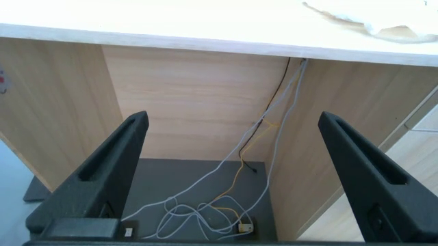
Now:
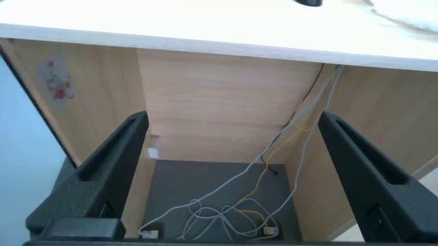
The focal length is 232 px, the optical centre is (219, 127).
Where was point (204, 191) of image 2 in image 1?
[180, 189]
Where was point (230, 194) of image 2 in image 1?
[207, 191]
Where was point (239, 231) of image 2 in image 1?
[214, 228]
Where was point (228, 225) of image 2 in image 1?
[203, 223]
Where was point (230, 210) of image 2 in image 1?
[206, 207]
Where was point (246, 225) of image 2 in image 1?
[221, 222]
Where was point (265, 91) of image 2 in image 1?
[234, 87]
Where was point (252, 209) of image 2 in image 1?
[227, 206]
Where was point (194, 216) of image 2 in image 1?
[169, 213]
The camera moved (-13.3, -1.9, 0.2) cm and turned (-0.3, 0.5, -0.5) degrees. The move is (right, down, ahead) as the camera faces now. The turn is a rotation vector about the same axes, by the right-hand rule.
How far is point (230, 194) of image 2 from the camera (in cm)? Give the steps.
In image 1: (207, 191)
Lens distortion: small
Corrected for the turn = (207, 191) rotated by (0.3, -0.5, 0.5) degrees = (204, 190)
Shift in x = 204 − 230 = -26 px
Pixels from centre = 204 − 219 = -15 px
Depth = (focal length × move right − pixels from centre × move ahead) ÷ shift = (232 × (-13.3) − (-15) × 0.2) ÷ (-26) = (-3085.6 − (-3)) ÷ (-26) = -3082.6 ÷ (-26) = 118.6 cm
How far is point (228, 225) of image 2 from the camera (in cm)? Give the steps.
In image 1: (203, 223)
Lens distortion: small
Corrected for the turn = (203, 223) rotated by (0.3, -0.5, 0.5) degrees = (200, 221)
Shift in x = 200 − 228 = -28 px
Pixels from centre = 200 − 219 = -19 px
Depth = (focal length × move right − pixels from centre × move ahead) ÷ shift = (232 × (-13.3) − (-19) × 0.2) ÷ (-28) = (-3085.6 − (-3.8)) ÷ (-28) = -3081.8 ÷ (-28) = 110.1 cm
